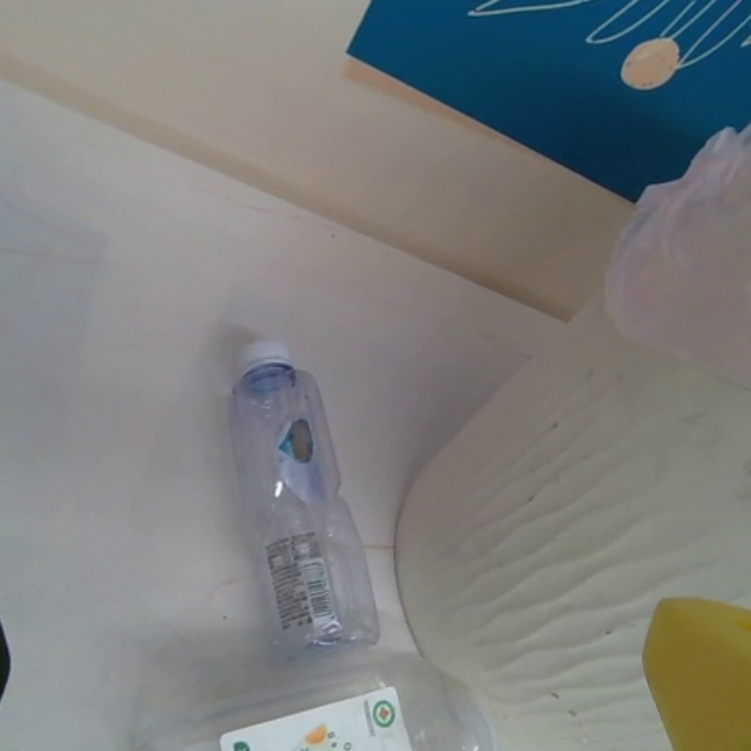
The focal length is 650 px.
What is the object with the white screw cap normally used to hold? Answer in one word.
Drinks
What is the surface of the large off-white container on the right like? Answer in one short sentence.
It has a raised pattern of wavy ridges.
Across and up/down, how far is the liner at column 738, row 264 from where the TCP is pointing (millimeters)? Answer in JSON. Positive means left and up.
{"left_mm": -137, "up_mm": 19}
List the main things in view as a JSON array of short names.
["clear plastic bottle with a white cap", "clear plastic container with a white label", "off-white bin", "thin plastic bag", "blue sheet with a line drawing", "yellow object"]
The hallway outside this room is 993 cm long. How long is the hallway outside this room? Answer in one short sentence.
The hallway is 993 cm long.
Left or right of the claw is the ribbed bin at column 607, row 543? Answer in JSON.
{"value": "right"}
